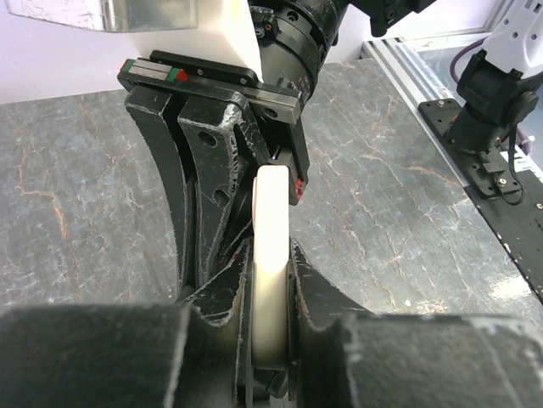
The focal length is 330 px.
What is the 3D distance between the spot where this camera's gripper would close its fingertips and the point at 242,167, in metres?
0.038

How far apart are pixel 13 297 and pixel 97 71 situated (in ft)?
1.355

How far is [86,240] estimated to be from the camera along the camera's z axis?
410 millimetres

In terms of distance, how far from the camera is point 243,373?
7.3 cm

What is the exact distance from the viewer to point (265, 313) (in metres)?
0.104

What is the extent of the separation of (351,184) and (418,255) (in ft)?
0.422

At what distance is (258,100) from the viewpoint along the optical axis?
5.06 inches

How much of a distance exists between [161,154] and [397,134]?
17.98 inches

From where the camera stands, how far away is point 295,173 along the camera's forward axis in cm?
18.3

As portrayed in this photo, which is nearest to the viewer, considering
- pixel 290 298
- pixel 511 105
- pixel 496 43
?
pixel 290 298

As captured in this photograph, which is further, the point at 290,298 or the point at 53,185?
the point at 53,185

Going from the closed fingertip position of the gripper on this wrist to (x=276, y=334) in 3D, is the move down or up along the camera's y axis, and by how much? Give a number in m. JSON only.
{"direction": "down", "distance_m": 0.021}

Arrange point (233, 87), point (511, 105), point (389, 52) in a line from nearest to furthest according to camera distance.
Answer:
point (233, 87) < point (511, 105) < point (389, 52)

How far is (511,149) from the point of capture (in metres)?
0.465

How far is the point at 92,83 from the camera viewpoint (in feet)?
1.987

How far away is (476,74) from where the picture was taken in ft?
1.347

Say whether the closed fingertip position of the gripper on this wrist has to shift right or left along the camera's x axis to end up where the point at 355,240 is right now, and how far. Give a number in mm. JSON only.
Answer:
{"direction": "right", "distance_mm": 100}

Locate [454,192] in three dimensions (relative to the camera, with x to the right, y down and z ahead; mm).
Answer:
(249, -18, 463)

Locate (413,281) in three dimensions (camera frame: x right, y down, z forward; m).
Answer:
(0.160, 0.089, 0.387)

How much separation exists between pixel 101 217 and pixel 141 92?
0.348 m

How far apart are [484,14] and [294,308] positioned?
86.3 centimetres

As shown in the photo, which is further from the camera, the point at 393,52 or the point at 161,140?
the point at 393,52

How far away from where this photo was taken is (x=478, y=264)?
400 mm

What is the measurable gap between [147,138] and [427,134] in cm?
49.0

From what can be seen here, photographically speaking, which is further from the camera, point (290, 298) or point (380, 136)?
point (380, 136)

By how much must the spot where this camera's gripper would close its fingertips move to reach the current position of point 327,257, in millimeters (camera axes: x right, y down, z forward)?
(63, 44, 254)

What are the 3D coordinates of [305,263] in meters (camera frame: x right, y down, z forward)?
(0.010, 0.020, 0.114)
